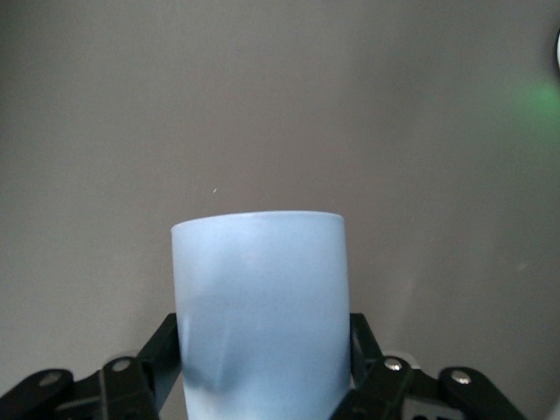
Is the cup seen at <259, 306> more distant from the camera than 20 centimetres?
no
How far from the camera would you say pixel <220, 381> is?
Pixel <220, 381> is at a depth of 11.7 centimetres.
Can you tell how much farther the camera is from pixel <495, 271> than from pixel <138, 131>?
Pixel <495, 271> sits deeper in the scene than pixel <138, 131>, by 9.3 centimetres.
